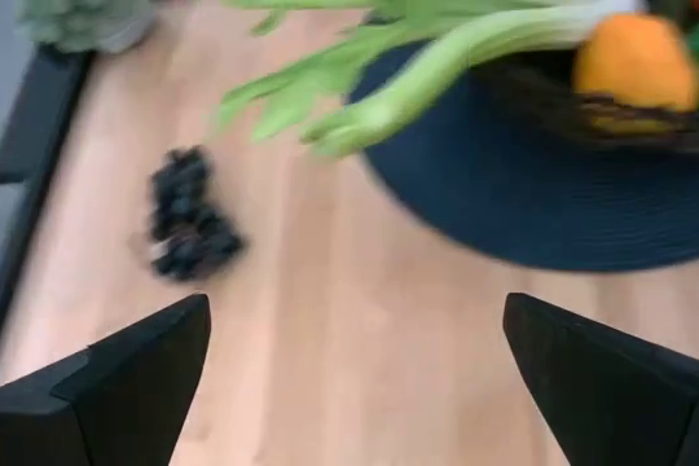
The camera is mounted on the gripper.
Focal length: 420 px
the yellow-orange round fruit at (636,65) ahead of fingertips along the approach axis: 16.5 centimetres.
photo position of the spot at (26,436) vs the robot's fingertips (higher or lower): Lower.
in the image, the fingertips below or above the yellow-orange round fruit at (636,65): Below.
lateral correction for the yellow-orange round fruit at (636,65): Right.
